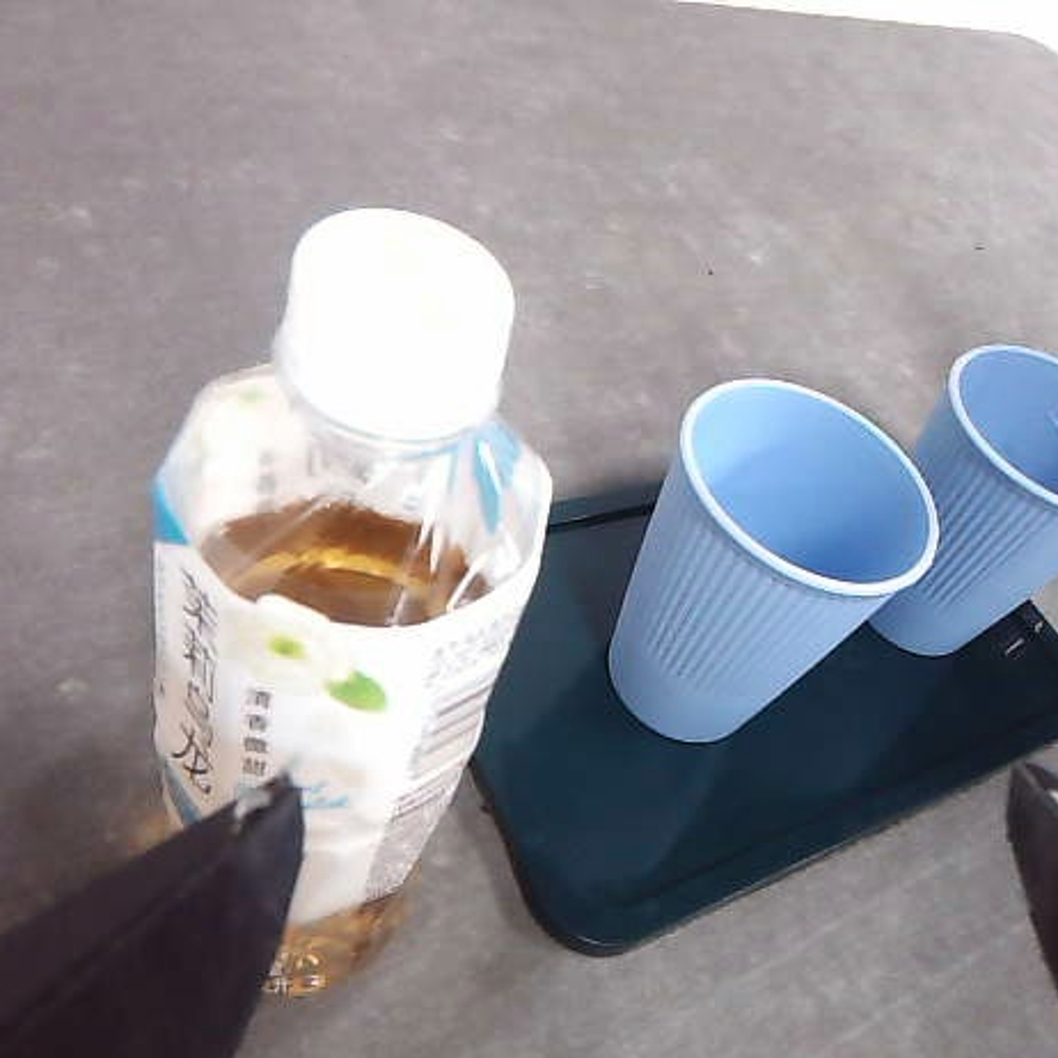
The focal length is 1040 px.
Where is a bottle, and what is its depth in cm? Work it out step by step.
Pixel: (349, 504)
Edge pixels: (157, 536), (502, 659)
Size in pixels = √((502 - 157)² + (659 - 536)²) = 366 px
Real size ≈ 5.9 cm
Distance = focal length · real size / size in pixels = 1040 · 5.9 / 366 = 16.8 cm
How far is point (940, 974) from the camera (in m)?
0.345
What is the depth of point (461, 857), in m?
0.318
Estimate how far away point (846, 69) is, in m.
0.807
